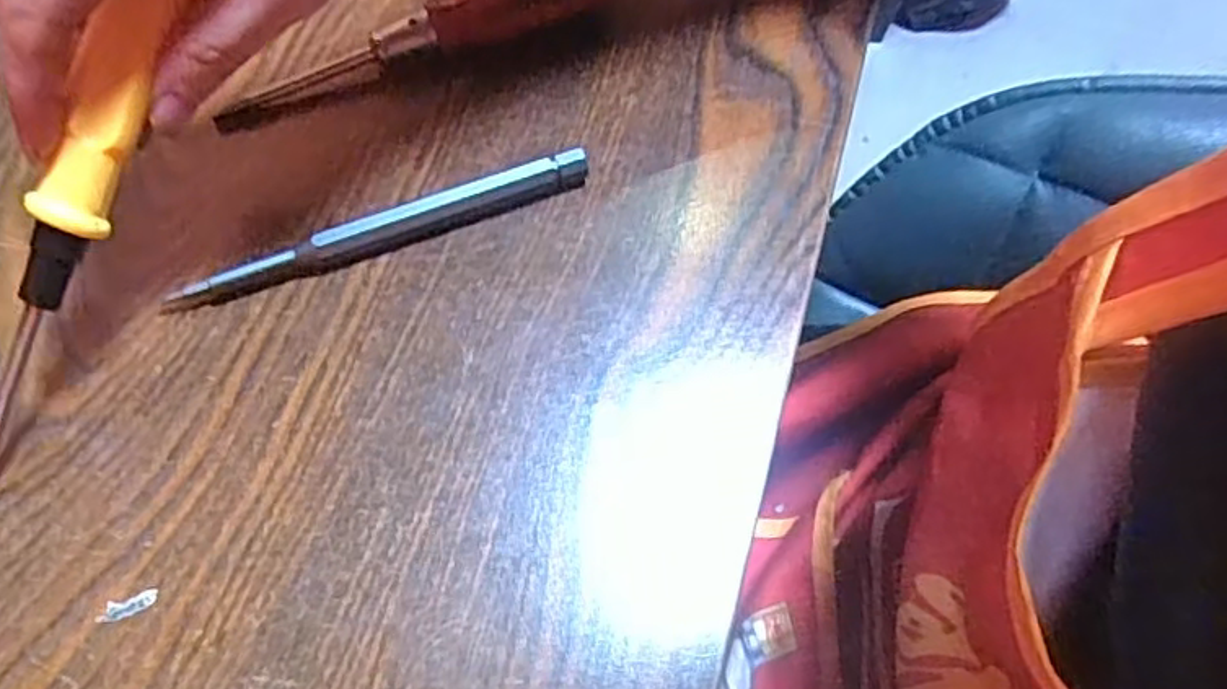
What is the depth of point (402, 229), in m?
0.282
